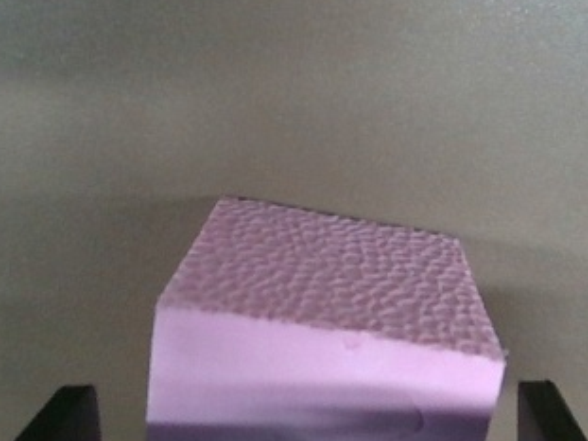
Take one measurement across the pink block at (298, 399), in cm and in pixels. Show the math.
Real size ≈ 5.8 cm
Endpoints: (150, 385), (489, 417)
Size in the image = √((489 − 150)² + (417 − 385)²) = 341 px
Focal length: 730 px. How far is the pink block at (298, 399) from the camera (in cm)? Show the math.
Distance = focal length × real size ÷ size in the image = 730 × 5.8 ÷ 341 = 12.4 cm
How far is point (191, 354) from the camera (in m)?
0.12
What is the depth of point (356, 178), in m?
0.18
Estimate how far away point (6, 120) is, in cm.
17.4
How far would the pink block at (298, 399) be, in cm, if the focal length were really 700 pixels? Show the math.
Distance = focal length × real size ÷ size in the image = 700 × 5.8 ÷ 341 = 11.9 cm
